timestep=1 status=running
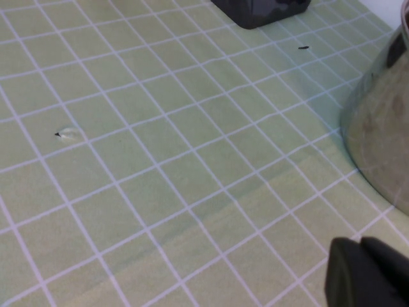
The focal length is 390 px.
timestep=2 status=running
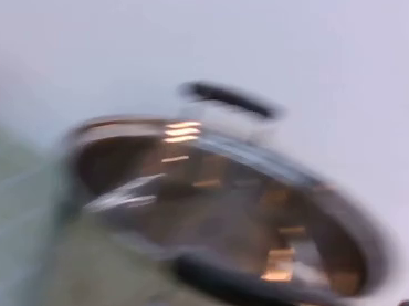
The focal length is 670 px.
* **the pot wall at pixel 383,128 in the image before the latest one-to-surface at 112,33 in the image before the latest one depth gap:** 0.06 metres.
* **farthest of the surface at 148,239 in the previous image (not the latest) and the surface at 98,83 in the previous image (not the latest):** The surface at 98,83 in the previous image (not the latest).
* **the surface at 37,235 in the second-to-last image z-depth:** 0.27 metres.
